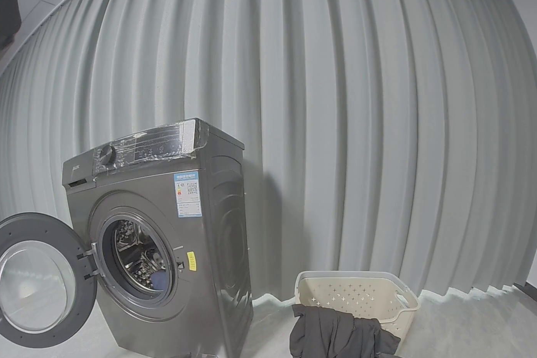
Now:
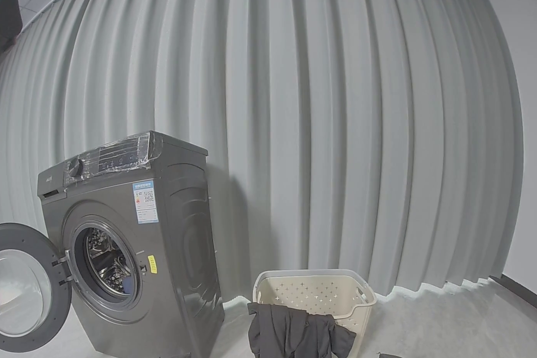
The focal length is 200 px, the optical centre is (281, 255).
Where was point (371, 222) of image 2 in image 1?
[405, 224]
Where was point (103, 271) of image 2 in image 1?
[129, 265]
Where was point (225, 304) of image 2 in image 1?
[254, 302]
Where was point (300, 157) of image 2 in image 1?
[337, 155]
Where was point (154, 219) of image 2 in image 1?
[197, 212]
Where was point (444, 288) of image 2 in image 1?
[470, 293]
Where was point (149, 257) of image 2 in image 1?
[189, 253]
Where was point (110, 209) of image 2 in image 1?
[146, 201]
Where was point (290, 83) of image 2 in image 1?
[328, 79]
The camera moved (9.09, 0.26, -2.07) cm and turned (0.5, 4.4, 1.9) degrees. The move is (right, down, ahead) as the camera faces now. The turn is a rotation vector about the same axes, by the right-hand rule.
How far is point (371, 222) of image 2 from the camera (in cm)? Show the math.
Same point in image 1: (405, 224)
Lens distortion: too large to triangulate
Depth ≈ 103.5 cm
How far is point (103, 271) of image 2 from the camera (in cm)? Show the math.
Same point in image 1: (129, 265)
Lens distortion: too large to triangulate
Depth ≈ 75.6 cm
